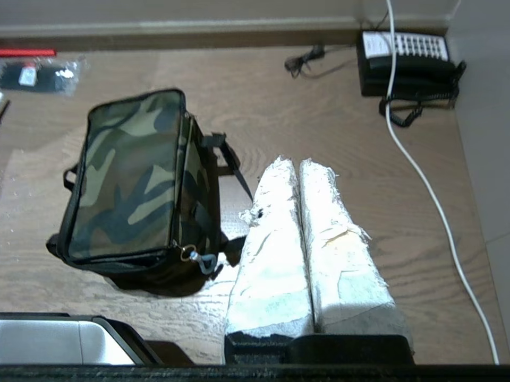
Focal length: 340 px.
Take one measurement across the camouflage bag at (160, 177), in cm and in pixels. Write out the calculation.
Real span ≈ 39.0 cm
Opposite edges: (133, 289), (181, 92)
Span in the image = √((181 - 133)² + (289 - 92)²) = 203 px
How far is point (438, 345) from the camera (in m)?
0.62
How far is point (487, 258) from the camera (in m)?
0.67
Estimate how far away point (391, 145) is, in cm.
76.2
